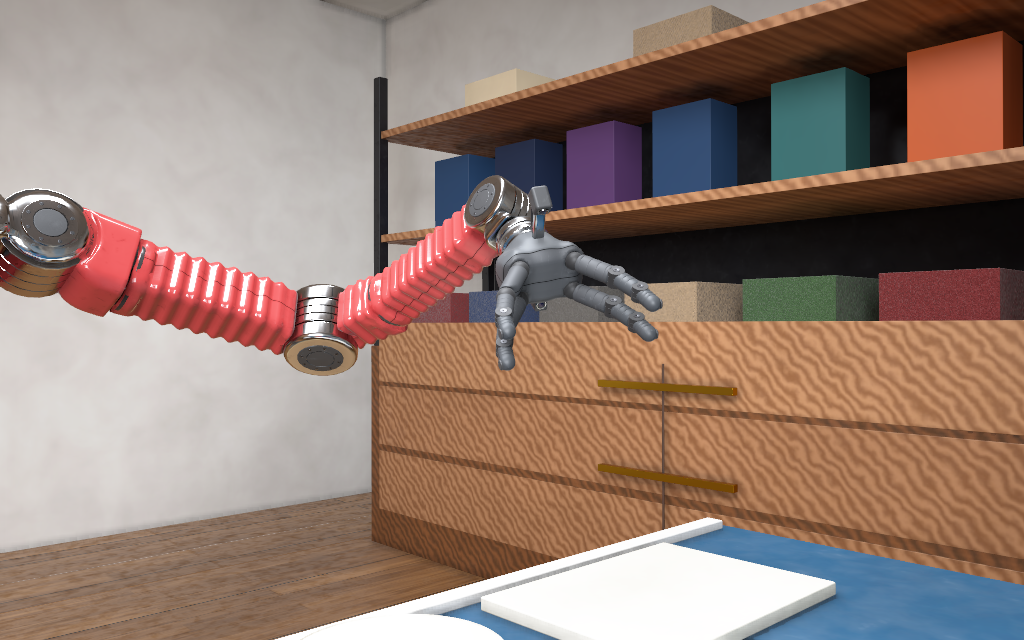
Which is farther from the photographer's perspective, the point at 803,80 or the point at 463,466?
the point at 463,466

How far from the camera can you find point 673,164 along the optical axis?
123.57 inches

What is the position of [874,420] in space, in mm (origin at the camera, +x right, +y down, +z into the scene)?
(991, 275, 2284)

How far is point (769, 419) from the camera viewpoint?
2.519 m

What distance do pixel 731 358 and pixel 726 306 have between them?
1.532 ft

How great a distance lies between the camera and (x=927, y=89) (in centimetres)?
247.6

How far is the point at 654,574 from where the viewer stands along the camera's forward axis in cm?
89.6

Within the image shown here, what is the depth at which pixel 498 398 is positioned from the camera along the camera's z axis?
339.3 cm

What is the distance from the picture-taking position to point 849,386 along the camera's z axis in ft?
7.660

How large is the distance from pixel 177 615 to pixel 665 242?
2.434 metres

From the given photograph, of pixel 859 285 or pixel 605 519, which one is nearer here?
pixel 859 285

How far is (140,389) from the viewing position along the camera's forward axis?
168.94 inches

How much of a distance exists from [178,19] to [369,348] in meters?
2.139

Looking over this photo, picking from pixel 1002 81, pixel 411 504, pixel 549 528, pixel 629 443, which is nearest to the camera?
pixel 1002 81

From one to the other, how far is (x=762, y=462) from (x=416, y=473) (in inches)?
69.19

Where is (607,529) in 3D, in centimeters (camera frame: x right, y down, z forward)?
(34.0, 74.5, 297.3)

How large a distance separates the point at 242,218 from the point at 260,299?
12.563 feet

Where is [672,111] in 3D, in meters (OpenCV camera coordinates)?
(0.604, -0.784, 3.143)

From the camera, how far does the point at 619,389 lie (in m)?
2.935

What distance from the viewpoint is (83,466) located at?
161.55 inches

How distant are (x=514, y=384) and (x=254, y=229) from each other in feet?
7.109

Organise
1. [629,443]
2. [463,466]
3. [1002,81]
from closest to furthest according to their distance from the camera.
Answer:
1. [1002,81]
2. [629,443]
3. [463,466]

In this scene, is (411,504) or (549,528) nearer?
(549,528)
